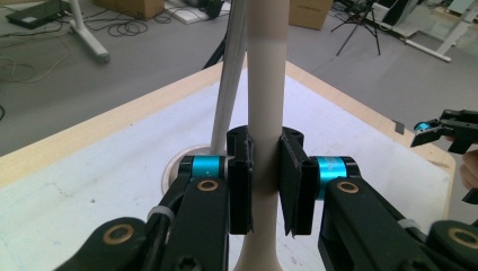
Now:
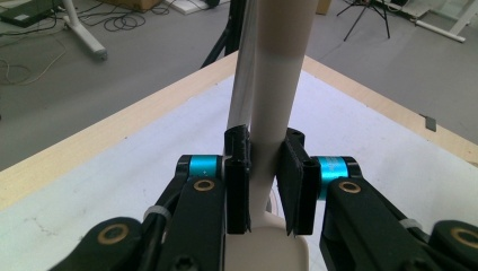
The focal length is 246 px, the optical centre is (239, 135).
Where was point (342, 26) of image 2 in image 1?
[335, 42]
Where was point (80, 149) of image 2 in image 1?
[92, 132]
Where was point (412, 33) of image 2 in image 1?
[401, 51]
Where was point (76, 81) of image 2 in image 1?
[78, 82]
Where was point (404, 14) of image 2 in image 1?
[394, 33]
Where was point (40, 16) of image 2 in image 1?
[47, 19]
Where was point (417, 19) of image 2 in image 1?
[407, 39]
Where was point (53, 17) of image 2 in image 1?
[59, 21]
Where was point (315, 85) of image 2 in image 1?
[299, 89]
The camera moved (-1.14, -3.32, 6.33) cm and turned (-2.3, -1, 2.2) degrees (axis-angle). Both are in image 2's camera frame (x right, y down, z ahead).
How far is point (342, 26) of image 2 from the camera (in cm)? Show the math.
Match in image 1: (335, 42)
Lens distortion: small
Corrected for the turn = (335, 42) rotated by (2.3, 1, -2.2) degrees = (338, 26)
Parallax in x = 338 - 342 = -4 px, too small to triangulate
Depth by eye ≈ 237.0 cm
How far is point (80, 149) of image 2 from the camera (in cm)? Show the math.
Match in image 1: (92, 132)
Lens distortion: small
Corrected for the turn = (92, 132) rotated by (2.3, 1, -2.2) degrees = (97, 128)
Parallax in y = 128 - 149 = -21 px
Pixels from centre = 128 - 135 = -7 px
Depth = (focal length * move down - pixels from centre * move ahead) / parallax = (246 * (-3.32) - (-7) * 6.33) / (-21) = (-816.72 - (-44.31)) / (-21) = -772.41 / (-21) = 36.8 cm
